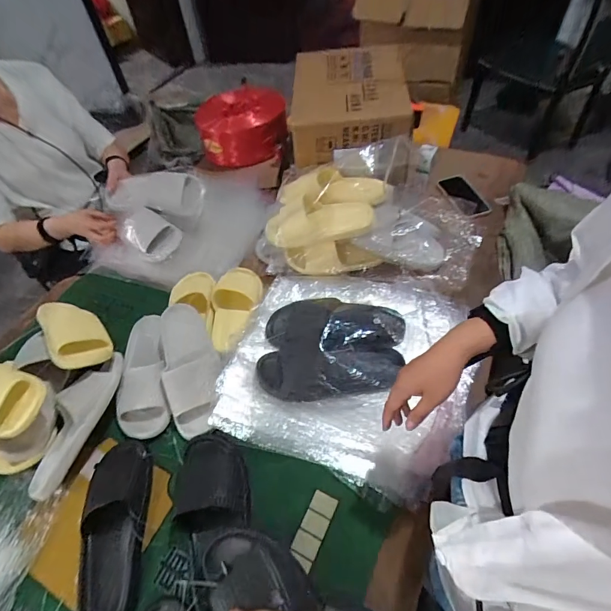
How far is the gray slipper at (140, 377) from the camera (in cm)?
73.5
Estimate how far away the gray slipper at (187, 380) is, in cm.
71.9
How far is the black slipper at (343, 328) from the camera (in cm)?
72.8
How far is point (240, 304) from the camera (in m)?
0.80
